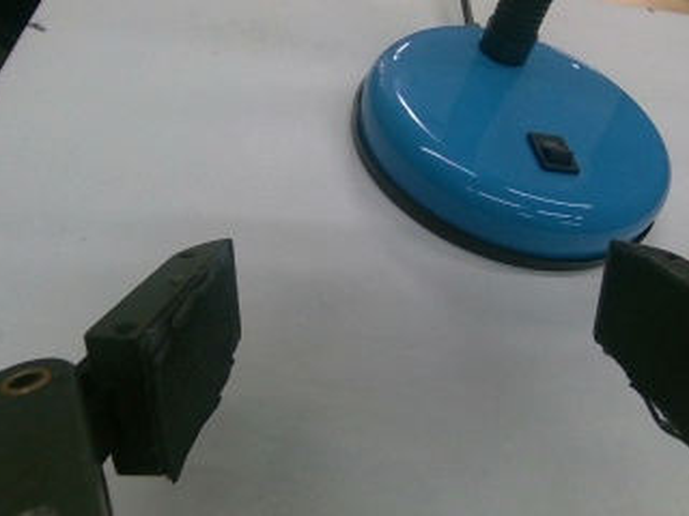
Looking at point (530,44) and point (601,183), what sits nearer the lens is point (601,183).
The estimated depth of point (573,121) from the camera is 19 cm.
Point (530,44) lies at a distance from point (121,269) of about 19 cm.
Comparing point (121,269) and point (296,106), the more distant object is point (296,106).
